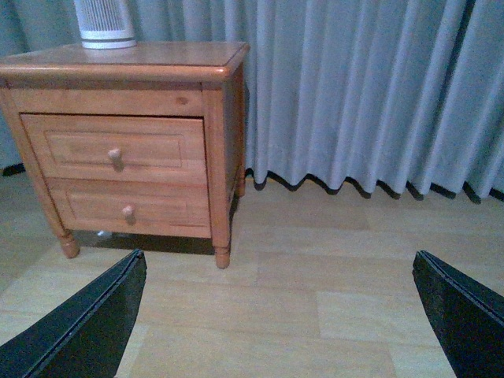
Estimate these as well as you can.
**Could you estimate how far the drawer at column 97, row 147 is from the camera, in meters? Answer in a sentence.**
The z-distance from the camera to the drawer at column 97, row 147 is 0.635 m.

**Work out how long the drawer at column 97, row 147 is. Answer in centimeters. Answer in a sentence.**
End to end, the drawer at column 97, row 147 spans about 36.6 cm.

